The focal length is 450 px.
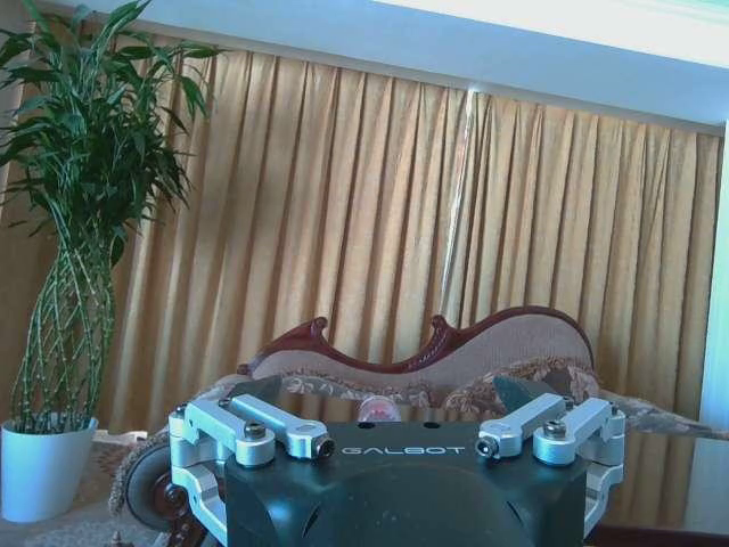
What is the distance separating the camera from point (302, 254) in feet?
8.60

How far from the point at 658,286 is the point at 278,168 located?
8.233ft

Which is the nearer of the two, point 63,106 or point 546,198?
point 63,106

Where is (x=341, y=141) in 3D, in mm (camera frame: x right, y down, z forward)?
(-148, -814, 2658)

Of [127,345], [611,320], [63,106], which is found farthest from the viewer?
[611,320]

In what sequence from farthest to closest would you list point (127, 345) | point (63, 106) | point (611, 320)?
point (611, 320) → point (127, 345) → point (63, 106)

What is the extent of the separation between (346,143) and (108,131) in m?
1.28

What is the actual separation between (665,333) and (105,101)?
129.76 inches

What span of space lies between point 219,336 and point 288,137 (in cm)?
122.8

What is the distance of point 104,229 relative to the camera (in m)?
1.86

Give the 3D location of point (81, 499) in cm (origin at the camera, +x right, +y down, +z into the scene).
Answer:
(-121.0, 93.8, 189.2)

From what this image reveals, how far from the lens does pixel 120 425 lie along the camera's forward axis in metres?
2.49

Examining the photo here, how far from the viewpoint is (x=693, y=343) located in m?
2.81

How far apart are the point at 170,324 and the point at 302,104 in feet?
4.85

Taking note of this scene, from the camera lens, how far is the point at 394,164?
2.69 metres

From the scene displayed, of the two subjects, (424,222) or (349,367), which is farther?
(424,222)

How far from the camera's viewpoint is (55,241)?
2.36 m

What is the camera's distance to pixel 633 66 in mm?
2109

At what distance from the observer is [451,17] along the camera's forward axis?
192.1 cm

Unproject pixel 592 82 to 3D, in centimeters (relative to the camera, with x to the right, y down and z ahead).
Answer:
(117.7, -102.0, 230.9)

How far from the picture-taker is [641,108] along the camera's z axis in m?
2.52

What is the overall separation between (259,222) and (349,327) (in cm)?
80.1

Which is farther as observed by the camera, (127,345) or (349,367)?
(127,345)
